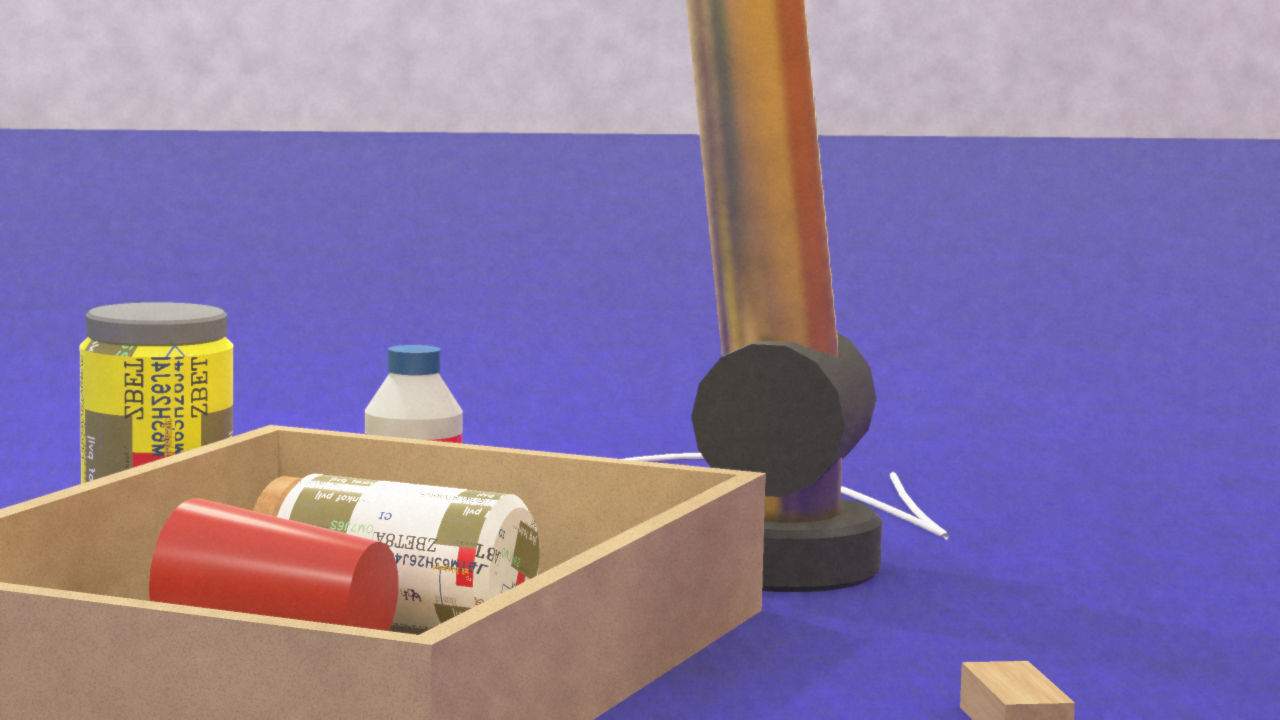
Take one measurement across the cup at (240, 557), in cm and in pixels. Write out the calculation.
Physical span ≈ 11.7 cm
Opposite edges: (155, 547), (397, 577)
Apparent span = √((397 - 155)² + (577 - 547)²) = 244 px
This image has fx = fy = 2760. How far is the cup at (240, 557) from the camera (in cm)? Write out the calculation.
Depth = focal length × physical span / apparent span = 2760 × 11.7 / 244 = 132.3 cm
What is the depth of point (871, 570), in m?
1.548
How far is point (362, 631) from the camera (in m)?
1.121
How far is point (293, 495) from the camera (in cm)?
141.6
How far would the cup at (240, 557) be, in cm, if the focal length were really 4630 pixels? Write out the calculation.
Depth = focal length × physical span / apparent span = 4630 × 11.7 / 244 = 222.0 cm
